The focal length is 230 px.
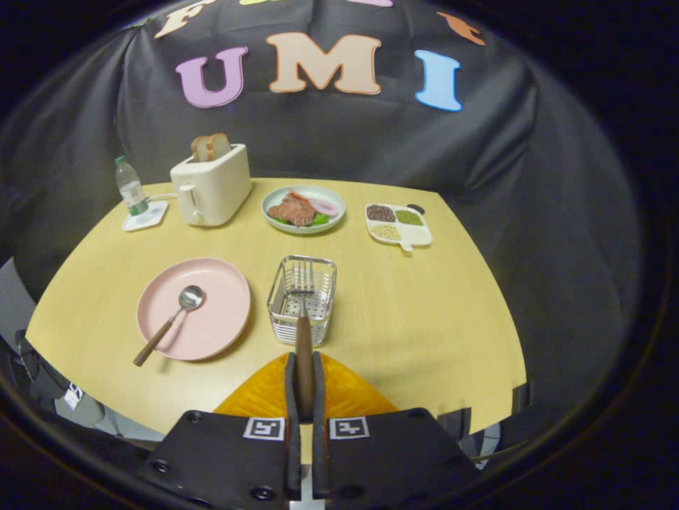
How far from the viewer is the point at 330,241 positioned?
49.0cm

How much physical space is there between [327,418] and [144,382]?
1.109 feet

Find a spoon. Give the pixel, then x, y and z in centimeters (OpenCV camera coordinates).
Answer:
(169, 322), at (-25.2, 11.6, 26.5)

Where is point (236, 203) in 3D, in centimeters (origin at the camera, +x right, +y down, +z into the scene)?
(-24.5, -14.6, 51.0)

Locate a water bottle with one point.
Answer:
[132, 187]

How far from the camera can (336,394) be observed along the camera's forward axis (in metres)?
0.088

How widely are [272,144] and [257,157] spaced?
3.26 inches

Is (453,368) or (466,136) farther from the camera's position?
(466,136)

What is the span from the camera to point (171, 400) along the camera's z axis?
0.190 m

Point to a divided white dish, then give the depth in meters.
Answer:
(399, 224), 0.535 meters

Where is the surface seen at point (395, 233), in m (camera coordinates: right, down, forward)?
(0.128, -0.056, 0.511)

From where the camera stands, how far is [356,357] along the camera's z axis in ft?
0.989

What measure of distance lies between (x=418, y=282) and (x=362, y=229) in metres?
0.193

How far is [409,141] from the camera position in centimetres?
66.5

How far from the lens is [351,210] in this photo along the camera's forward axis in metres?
0.594

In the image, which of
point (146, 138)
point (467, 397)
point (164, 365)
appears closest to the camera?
point (164, 365)

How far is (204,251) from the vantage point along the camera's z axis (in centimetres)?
42.3

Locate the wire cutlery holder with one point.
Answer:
[319, 309]

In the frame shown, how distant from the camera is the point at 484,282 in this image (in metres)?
0.451

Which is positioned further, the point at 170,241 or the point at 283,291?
the point at 170,241

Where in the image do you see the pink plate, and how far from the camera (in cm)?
[194,307], 31.6 cm

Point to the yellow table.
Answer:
(416, 319)

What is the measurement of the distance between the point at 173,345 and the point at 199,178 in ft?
1.173
